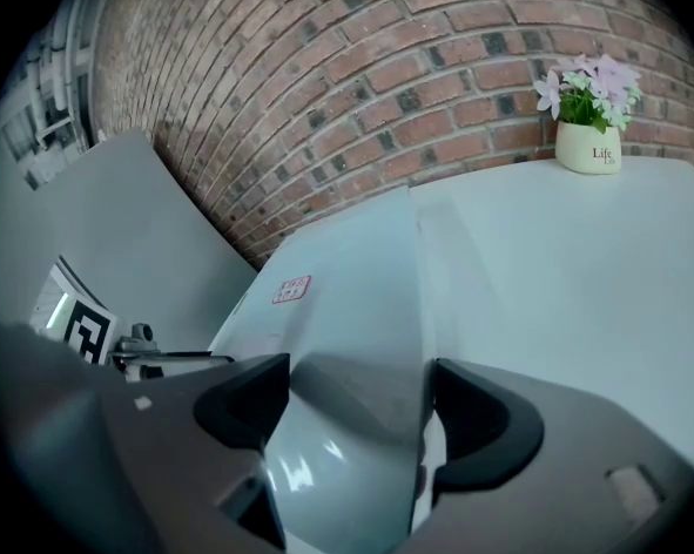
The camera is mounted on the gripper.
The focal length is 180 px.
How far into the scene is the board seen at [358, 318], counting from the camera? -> 96 millimeters
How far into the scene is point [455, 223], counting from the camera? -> 208 millimeters
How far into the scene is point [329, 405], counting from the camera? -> 73 millimeters
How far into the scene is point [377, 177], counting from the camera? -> 366 millimeters
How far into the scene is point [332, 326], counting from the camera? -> 100 millimeters
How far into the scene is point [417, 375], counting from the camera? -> 63 millimeters
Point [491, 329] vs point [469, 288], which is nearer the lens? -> point [491, 329]
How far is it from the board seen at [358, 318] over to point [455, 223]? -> 203 millimeters
